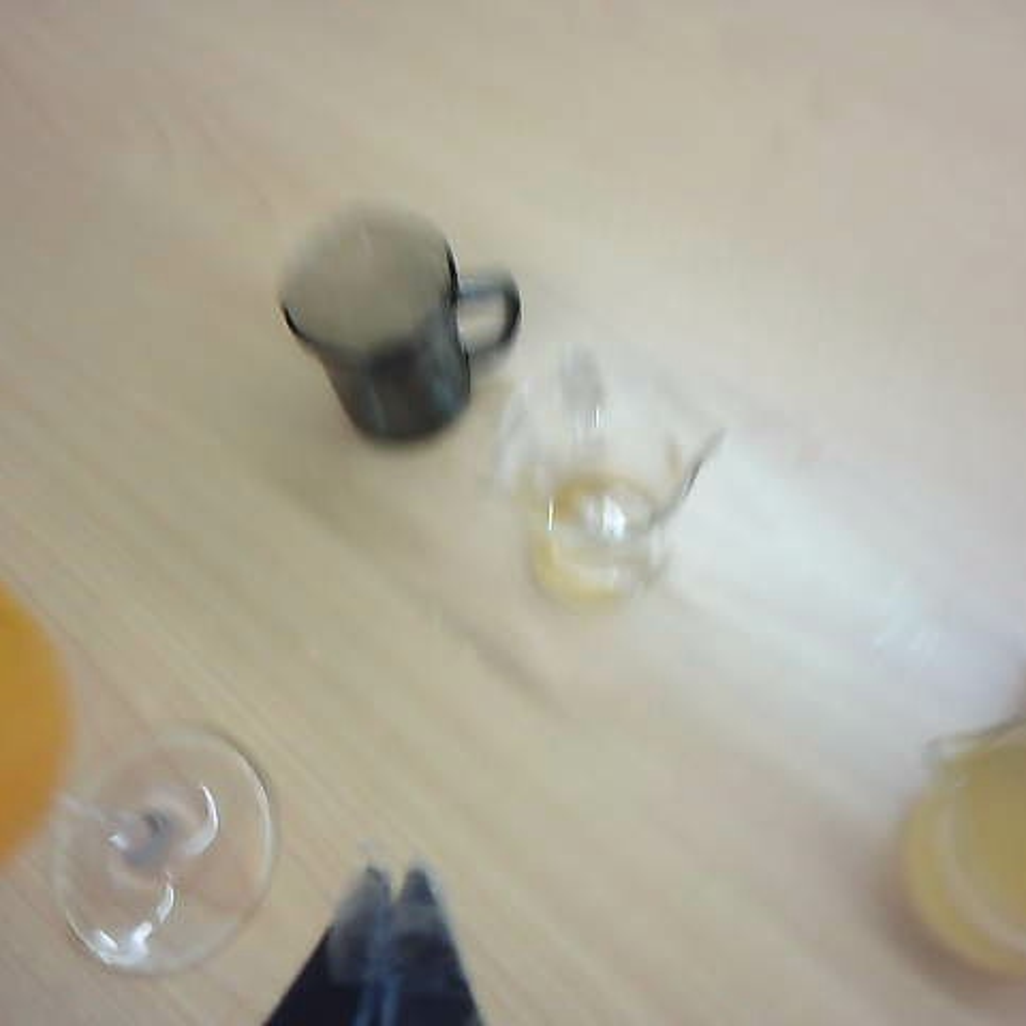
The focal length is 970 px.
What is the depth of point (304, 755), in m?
0.324
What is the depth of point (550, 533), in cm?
34.7
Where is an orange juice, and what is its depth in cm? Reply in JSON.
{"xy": [1024, 849], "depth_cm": 26.1}
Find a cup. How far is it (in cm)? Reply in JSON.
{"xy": [375, 293], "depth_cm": 35.1}
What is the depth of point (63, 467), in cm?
38.7
